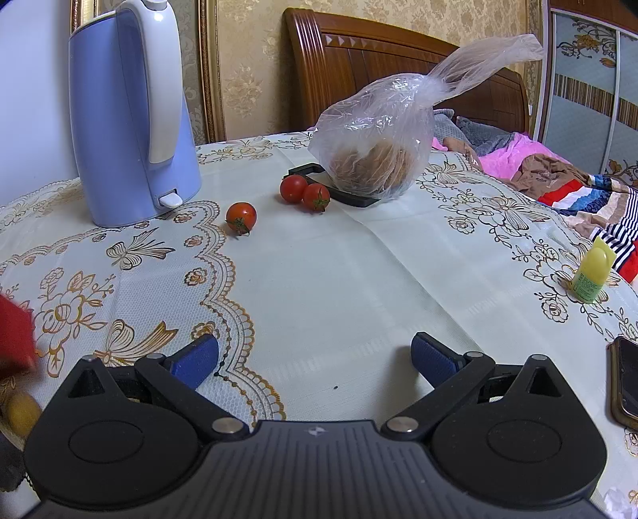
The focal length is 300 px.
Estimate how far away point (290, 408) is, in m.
0.13
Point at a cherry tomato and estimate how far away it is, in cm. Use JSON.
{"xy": [240, 215], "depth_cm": 23.6}
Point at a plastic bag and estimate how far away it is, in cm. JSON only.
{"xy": [371, 141], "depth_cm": 23.0}
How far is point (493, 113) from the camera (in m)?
1.30
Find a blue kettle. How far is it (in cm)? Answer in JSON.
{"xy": [134, 146], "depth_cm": 22.8}
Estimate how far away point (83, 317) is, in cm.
16.3
